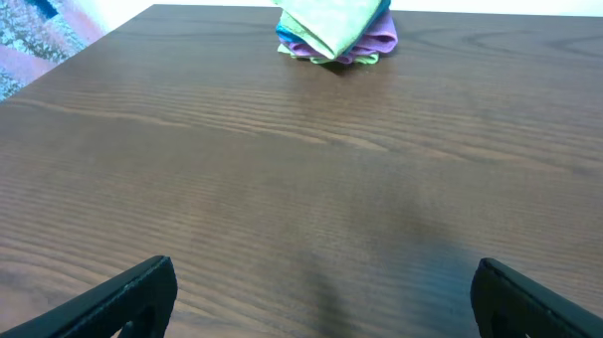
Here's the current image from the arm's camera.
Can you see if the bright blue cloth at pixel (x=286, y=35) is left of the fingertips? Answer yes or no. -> Yes.
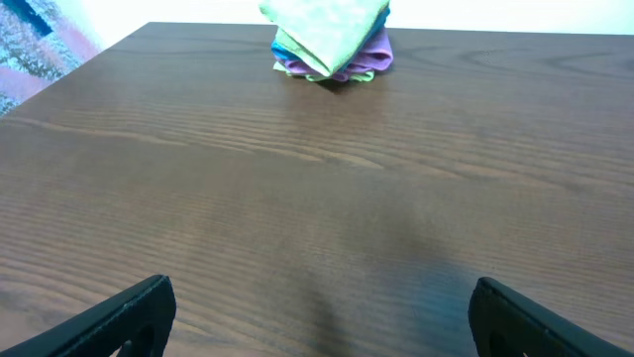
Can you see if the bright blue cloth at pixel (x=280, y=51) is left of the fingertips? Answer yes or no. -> Yes.
